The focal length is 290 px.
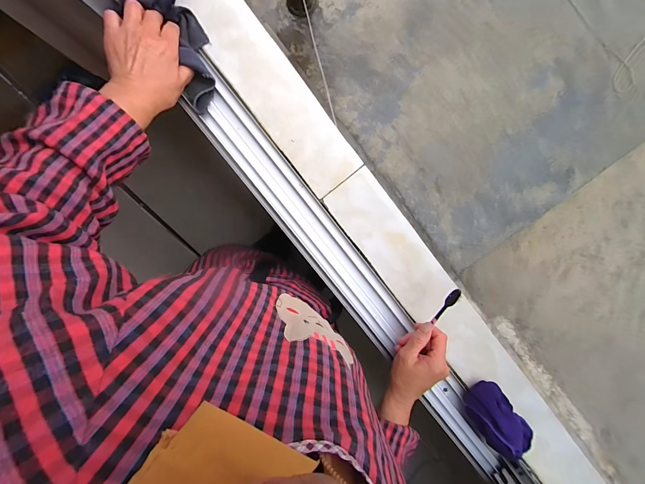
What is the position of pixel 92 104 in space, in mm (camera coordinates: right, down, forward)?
(-243, -145, 301)

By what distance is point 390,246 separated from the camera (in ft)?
1.595

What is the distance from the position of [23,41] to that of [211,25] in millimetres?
1175

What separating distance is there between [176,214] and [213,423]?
4.985ft

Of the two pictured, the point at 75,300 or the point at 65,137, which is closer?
the point at 75,300

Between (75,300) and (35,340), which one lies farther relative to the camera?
(75,300)

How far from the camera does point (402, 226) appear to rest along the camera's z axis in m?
0.477

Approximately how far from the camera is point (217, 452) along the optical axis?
14.8cm

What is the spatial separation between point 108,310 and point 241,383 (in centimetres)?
10.4

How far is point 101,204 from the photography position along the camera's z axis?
0.319 meters

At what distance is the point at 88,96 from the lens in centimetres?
30.1

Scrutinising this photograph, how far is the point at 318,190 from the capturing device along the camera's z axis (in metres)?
0.467

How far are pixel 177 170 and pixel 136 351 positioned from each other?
4.734ft

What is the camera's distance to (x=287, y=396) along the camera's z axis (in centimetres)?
22.3

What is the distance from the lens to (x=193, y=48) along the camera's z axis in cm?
43.4

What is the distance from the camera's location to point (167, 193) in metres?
1.453

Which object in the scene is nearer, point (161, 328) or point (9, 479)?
point (9, 479)

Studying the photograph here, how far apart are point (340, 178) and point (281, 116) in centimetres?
13.3

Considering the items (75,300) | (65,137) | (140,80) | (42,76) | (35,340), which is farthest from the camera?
(42,76)

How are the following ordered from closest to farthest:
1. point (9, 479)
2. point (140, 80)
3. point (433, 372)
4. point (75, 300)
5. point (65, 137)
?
point (9, 479) → point (75, 300) → point (65, 137) → point (140, 80) → point (433, 372)

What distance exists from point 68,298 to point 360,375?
1.015 ft

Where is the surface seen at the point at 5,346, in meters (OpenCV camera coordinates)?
(-0.161, 0.053, 0.145)

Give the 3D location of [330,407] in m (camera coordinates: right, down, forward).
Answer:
(0.007, 0.135, 0.231)
